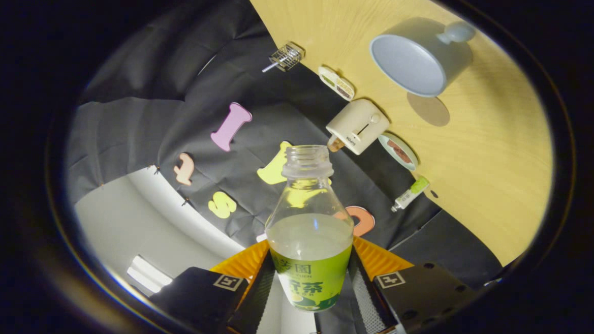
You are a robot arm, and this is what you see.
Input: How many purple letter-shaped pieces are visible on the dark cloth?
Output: There is one purple letter-shaped piece on the dark cloth.
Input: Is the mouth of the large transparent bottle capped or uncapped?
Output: Uncapped
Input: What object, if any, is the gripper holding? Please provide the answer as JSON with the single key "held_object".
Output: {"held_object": "clear bottle with a green label"}
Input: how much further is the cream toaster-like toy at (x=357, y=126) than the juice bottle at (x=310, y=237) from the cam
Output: 35.4 centimeters
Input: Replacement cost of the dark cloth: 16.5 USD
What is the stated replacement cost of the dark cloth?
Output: 16.5 USD
